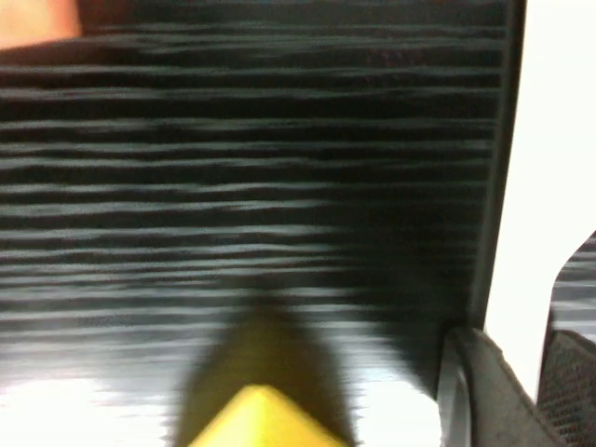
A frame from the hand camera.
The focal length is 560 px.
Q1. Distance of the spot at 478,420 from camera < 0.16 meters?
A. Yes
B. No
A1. A.

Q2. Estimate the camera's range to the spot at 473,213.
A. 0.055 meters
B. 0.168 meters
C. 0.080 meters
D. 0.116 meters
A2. D.

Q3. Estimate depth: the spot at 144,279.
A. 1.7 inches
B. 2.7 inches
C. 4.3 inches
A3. C.

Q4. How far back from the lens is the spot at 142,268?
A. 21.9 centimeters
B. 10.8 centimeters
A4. B.

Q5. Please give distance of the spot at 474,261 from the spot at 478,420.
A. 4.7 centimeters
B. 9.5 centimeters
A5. A.

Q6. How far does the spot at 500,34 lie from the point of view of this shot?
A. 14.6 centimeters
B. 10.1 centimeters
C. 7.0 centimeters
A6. B.

